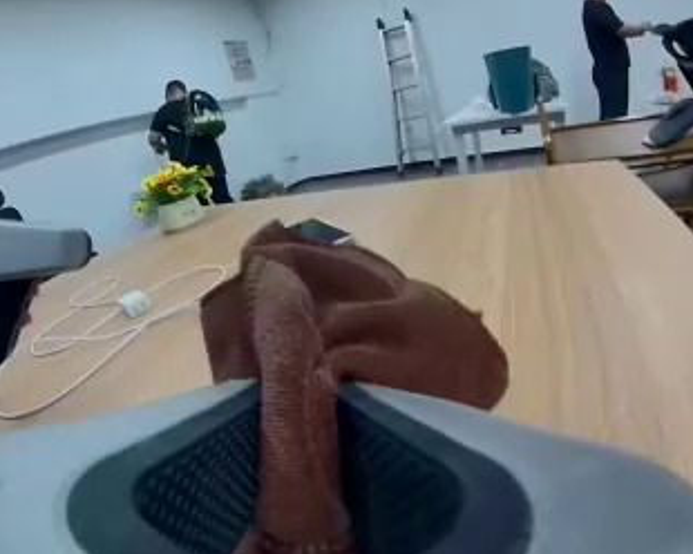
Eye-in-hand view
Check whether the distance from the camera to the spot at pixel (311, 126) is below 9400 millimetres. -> yes
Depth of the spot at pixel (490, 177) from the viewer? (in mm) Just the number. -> 610
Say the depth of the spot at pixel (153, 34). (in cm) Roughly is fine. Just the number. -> 249
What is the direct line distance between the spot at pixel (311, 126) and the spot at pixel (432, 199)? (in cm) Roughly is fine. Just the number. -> 424
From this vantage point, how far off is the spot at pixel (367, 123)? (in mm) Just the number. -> 3972
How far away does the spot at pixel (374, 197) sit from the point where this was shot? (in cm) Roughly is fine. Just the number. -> 67
